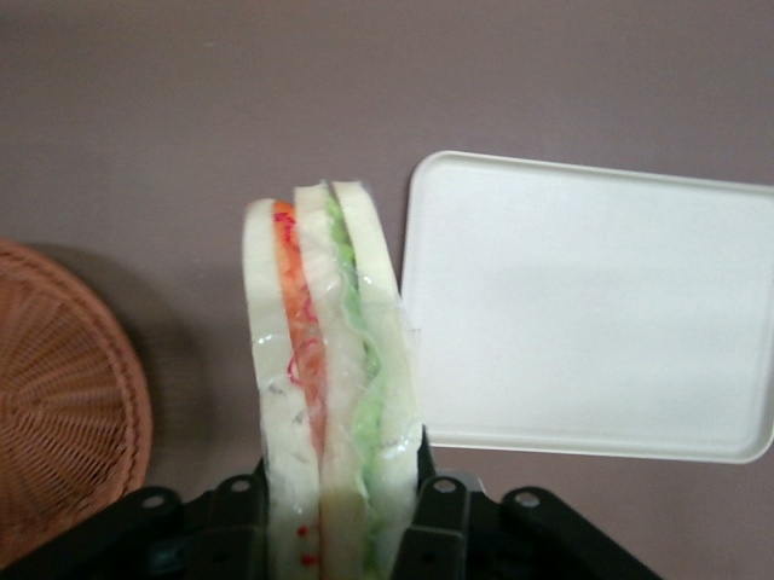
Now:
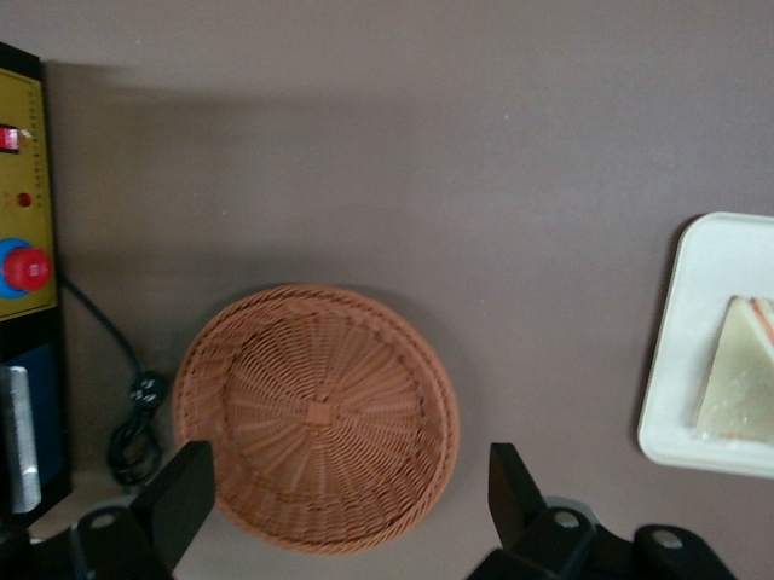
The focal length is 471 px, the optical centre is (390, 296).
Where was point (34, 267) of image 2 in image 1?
out of view
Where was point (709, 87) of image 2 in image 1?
[427, 20]
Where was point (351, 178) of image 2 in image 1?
[24, 109]
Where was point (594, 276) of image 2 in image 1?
hidden
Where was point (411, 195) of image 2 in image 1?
[103, 132]
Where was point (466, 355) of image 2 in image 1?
[183, 327]
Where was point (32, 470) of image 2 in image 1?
out of view
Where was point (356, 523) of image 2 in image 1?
hidden
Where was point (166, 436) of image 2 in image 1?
out of view
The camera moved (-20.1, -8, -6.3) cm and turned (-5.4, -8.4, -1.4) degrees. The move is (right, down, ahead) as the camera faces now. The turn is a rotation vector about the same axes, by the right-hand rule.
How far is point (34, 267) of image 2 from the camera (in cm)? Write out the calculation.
Match in image 1: out of view, so can't triangulate
Depth by eye ≈ 44.4 cm
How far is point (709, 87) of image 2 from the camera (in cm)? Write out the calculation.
Match in image 1: (427, 20)
Lens distortion: small
With the camera's turn undone = (427, 20) rotated by (5.4, 8.4, 1.4) degrees = (511, -49)
Shift in x = 511 − 709 = -198 px
Pixels from centre = 511 − 390 = 121 px
Depth = (focal length × move right − pixels from centre × move ahead) ÷ shift = (471 × (-20.1) − 121 × (-6.3)) ÷ (-198) = (-9467.1 − (-762.3)) ÷ (-198) = -8704.8 ÷ (-198) = 44.0 cm
